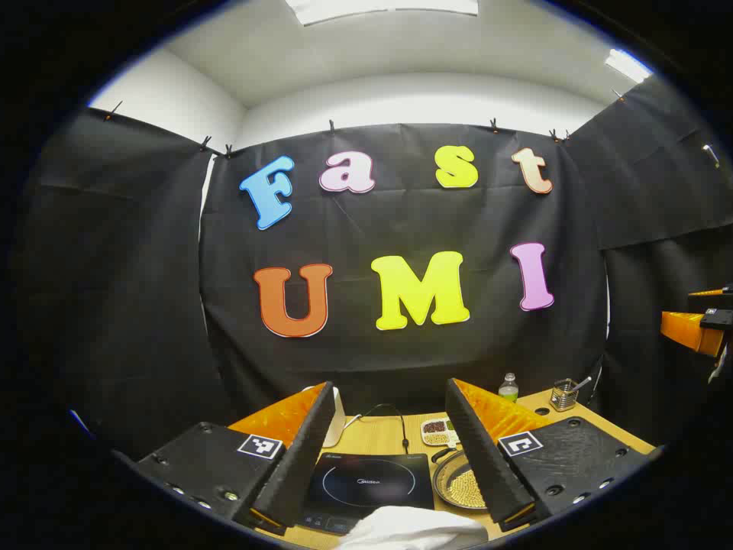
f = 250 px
Question: the depth at the spot at pixel (x=296, y=319)?
A. 179.0 cm
B. 82.1 cm
Answer: B

Question: Can you tell how far the spot at pixel (x=324, y=250) is from the camera?
A. 84.5 cm
B. 57.8 cm
Answer: A

Question: What depth would a depth sensor at the camera report for the spot at pixel (x=259, y=348)?
A. 25.1 cm
B. 81.0 cm
C. 45.1 cm
D. 145.3 cm
Answer: B

